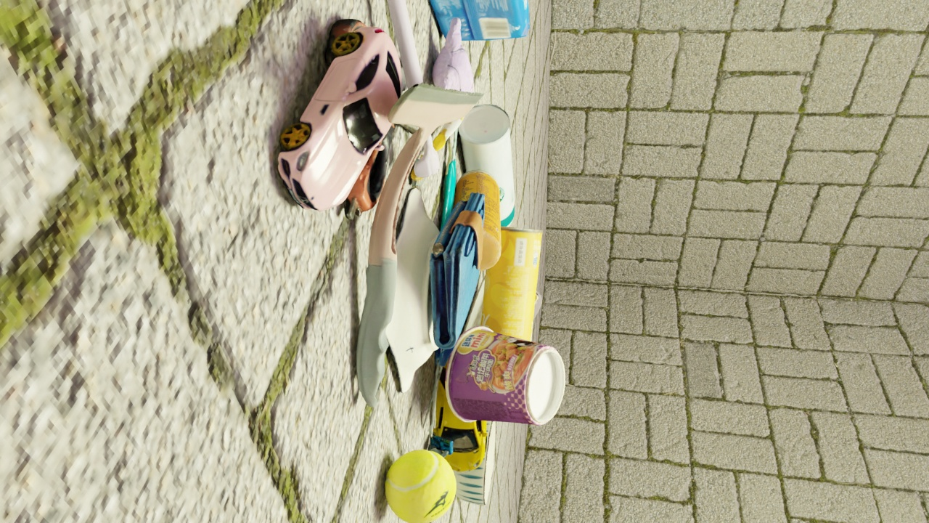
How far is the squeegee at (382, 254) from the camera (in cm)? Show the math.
Opposite edges: (466, 91), (362, 396)
True size across the line of sight ≈ 23.6 cm
Size in the image = √((466 − 362)² + (396 − 91)²) = 322 px
Focal length ≈ 670 px
Depth = focal length × true size ÷ size in the image = 670 × 23.6 ÷ 322 = 49.1 cm
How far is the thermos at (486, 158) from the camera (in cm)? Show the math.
Opposite edges: (495, 105), (502, 226)
True size across the line of sight ≈ 17.0 cm
Size in the image = √((502 − 495)² + (226 − 105)²) = 121 px
Depth = focal length × true size ÷ size in the image = 670 × 17.0 ÷ 121 = 94.1 cm
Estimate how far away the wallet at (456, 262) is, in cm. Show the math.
Opposite edges: (460, 201), (447, 350)
True size across the line of sight ≈ 14.3 cm
Size in the image = √((460 − 447)² + (350 − 201)²) = 150 px
Depth = focal length × true size ÷ size in the image = 670 × 14.3 ÷ 150 = 63.9 cm
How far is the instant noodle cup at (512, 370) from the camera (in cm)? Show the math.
Opposite edges: (446, 375), (565, 375)
True size across the line of sight ≈ 13.1 cm
Size in the image = 565 − 446 = 119 px
Depth = focal length × true size ÷ size in the image = 670 × 13.1 ÷ 119 = 73.8 cm
